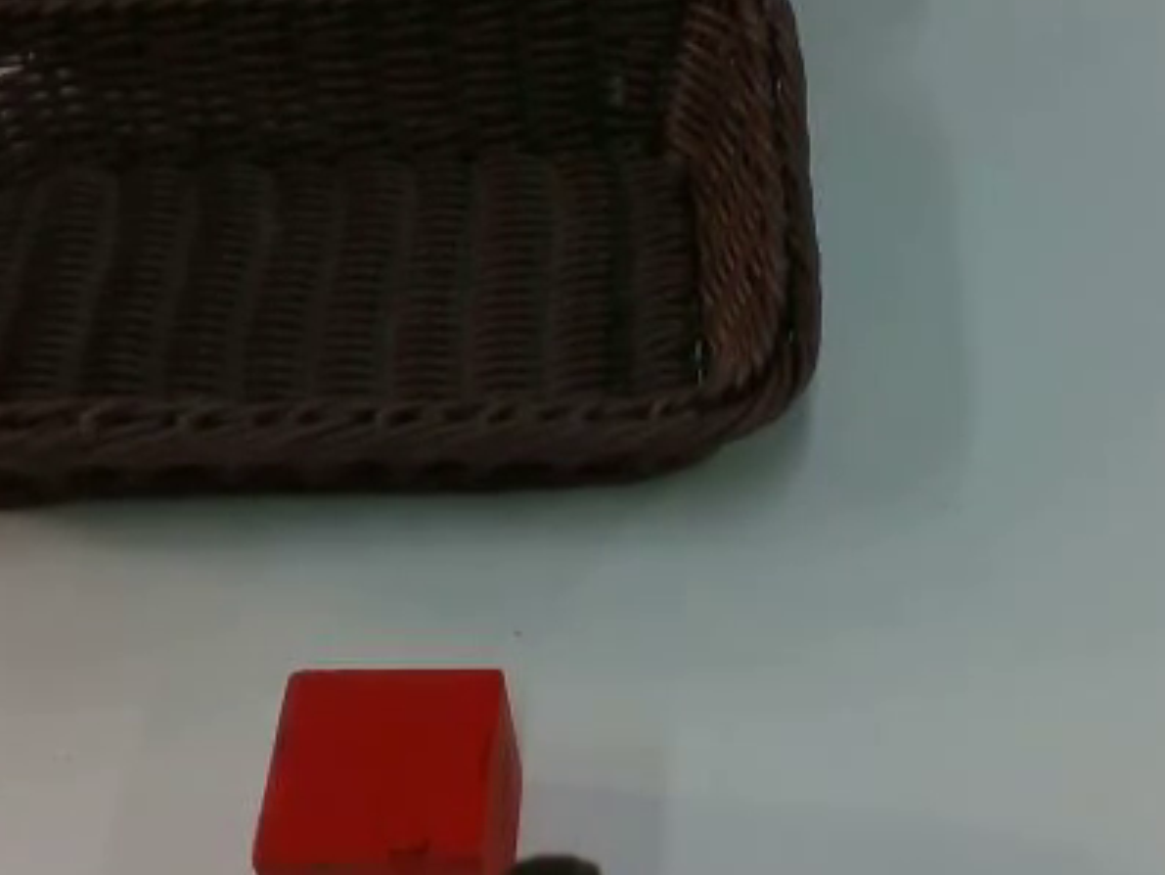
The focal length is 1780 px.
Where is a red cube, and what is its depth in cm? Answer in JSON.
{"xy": [397, 779], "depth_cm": 38.7}
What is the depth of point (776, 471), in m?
0.498
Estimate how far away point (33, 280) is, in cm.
53.8
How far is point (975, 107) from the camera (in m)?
0.595
